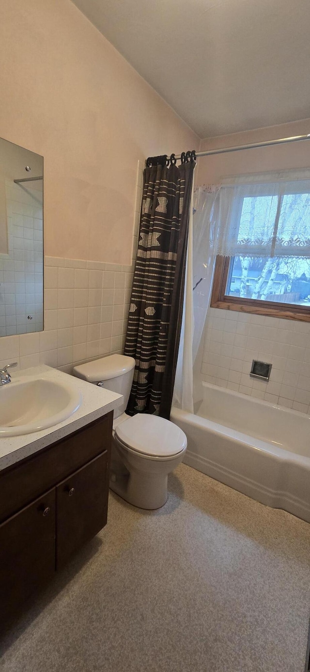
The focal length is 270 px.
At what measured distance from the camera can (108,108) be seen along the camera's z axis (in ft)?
4.87

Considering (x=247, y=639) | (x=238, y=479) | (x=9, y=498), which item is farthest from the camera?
(x=238, y=479)

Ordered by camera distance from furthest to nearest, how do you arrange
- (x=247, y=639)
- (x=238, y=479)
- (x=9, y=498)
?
1. (x=238, y=479)
2. (x=247, y=639)
3. (x=9, y=498)

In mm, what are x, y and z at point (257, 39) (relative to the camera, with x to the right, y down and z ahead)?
(490, -1410, 1304)

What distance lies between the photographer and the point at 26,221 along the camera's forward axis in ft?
3.98

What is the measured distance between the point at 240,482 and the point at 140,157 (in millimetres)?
2182

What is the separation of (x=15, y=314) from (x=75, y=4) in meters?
1.41

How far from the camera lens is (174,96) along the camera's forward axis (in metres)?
1.81

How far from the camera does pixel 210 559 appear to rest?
1.34 metres

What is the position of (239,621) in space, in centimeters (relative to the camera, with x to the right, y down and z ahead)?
(34, 115, 111)

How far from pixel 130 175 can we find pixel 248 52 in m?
0.83

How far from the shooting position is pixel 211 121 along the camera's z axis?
204cm

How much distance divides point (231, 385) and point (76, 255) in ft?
5.60

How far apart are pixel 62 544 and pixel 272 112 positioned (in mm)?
2715

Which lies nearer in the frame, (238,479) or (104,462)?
(104,462)

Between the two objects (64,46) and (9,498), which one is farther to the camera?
(64,46)

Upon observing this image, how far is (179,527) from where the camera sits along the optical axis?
1.48m

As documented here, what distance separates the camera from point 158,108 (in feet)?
5.99

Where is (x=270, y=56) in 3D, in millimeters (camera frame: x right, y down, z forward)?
(590, -1425, 1399)

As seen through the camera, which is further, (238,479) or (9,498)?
(238,479)

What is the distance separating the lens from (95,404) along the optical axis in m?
1.08

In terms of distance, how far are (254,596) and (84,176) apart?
7.02ft

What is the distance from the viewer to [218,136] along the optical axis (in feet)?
7.43
